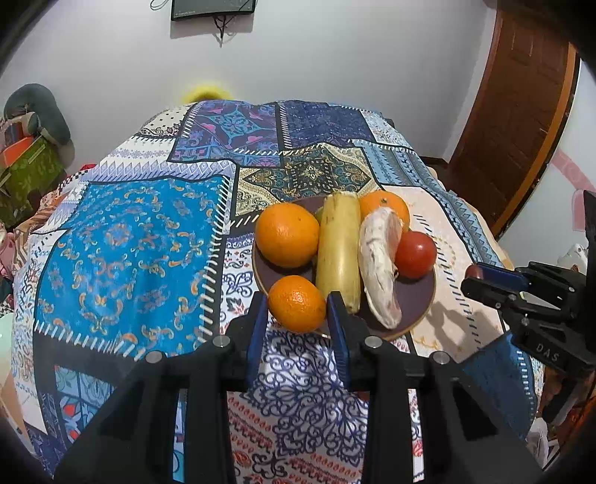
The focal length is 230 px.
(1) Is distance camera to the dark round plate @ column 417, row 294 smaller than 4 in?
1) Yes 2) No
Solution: 2) No
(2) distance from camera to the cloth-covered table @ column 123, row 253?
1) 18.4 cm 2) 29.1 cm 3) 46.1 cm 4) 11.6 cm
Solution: 1) 18.4 cm
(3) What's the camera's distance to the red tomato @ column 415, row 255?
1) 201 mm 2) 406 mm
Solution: 1) 201 mm
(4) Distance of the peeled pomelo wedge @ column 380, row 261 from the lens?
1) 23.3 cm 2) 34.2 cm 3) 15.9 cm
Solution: 3) 15.9 cm
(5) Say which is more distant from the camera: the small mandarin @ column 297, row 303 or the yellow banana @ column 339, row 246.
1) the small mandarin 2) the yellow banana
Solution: 2) the yellow banana
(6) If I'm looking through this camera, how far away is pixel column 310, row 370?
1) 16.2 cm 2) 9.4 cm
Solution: 1) 16.2 cm
